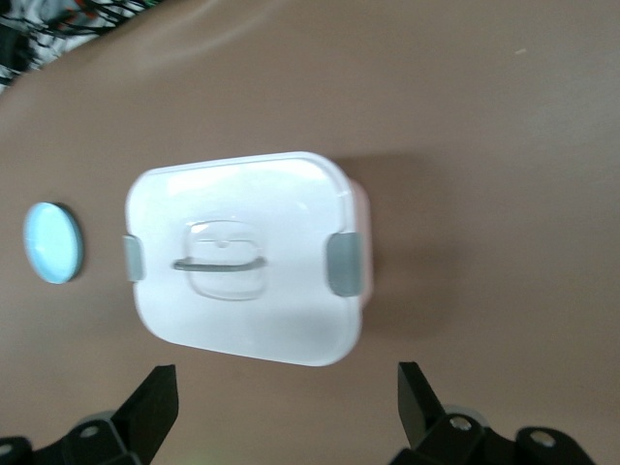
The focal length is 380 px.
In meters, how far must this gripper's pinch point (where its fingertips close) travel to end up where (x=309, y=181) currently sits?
0.254

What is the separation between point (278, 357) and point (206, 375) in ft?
1.074

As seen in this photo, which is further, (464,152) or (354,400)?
(354,400)

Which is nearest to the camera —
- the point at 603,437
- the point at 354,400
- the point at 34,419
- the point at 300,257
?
the point at 300,257

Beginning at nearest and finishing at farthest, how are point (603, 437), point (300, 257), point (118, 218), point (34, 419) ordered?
1. point (300, 257)
2. point (603, 437)
3. point (118, 218)
4. point (34, 419)

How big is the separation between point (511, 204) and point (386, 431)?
0.368 m

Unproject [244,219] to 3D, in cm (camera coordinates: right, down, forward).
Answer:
(-7.8, -1.7, 43.4)

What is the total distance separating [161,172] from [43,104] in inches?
22.60

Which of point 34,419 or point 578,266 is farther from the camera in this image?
point 34,419

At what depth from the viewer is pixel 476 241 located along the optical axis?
0.470 m

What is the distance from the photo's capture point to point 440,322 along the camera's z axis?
500 mm

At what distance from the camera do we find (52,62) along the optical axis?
2.604ft

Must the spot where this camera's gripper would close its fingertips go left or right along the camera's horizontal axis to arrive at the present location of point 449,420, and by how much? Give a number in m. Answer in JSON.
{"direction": "right", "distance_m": 0.050}

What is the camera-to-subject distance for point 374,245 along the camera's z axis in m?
0.529

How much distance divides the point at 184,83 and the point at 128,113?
5.96 inches

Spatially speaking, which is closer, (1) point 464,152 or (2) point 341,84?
(1) point 464,152

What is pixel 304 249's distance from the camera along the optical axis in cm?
40.4

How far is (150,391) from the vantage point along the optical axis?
126 mm

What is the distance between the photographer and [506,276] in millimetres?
459

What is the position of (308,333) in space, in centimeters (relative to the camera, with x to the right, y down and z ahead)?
(-0.4, 11.1, 41.6)

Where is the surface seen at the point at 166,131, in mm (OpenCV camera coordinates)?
(-264, -186, 674)

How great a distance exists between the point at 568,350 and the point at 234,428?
555 mm

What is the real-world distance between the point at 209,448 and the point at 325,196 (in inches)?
23.71

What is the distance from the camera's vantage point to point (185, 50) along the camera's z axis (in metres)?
0.633

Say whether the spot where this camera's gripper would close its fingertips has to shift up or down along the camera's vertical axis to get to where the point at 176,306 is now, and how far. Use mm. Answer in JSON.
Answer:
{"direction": "down", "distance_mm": 38}

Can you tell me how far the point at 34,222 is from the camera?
2.855 feet

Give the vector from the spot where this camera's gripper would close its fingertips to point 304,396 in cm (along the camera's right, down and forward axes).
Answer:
(-0.1, 20.6, 44.6)
